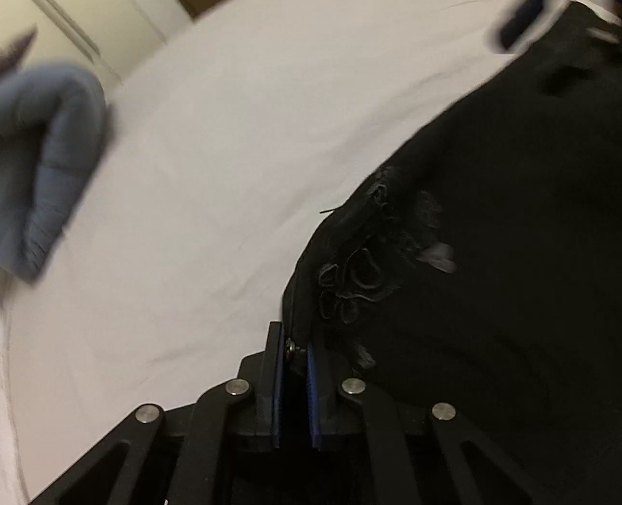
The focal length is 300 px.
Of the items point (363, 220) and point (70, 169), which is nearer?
point (363, 220)

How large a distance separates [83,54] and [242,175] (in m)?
2.145

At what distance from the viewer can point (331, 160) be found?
0.225 meters

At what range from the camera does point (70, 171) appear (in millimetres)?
464

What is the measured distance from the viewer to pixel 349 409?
74 millimetres

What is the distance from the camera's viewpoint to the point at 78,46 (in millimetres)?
1144

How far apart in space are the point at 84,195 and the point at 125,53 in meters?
1.823

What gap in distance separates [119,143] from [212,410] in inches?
23.71

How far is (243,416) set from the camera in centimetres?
7.0

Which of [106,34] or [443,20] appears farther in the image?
[106,34]

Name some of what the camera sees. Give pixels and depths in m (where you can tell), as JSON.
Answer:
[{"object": "printed emblem", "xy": [369, 266]}, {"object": "metal button", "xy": [291, 344], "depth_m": 0.112}]

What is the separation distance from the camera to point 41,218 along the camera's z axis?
438 mm

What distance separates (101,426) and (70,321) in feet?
0.533

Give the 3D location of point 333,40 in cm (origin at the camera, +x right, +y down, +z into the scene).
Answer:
(3.4, -28.1, 32.2)

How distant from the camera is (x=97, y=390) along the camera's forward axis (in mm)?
219

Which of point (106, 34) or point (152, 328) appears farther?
point (106, 34)

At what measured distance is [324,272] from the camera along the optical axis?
0.413ft

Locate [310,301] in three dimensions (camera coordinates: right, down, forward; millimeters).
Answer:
(0, 20, 119)
